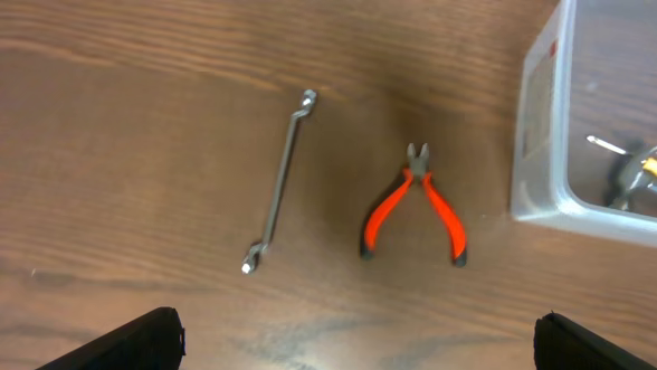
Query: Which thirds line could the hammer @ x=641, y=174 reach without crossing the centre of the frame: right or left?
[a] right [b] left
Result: a
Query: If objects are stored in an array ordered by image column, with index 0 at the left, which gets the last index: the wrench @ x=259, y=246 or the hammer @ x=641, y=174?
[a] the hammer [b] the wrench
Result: a
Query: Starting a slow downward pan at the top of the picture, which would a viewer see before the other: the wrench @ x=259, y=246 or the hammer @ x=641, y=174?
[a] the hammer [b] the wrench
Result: a
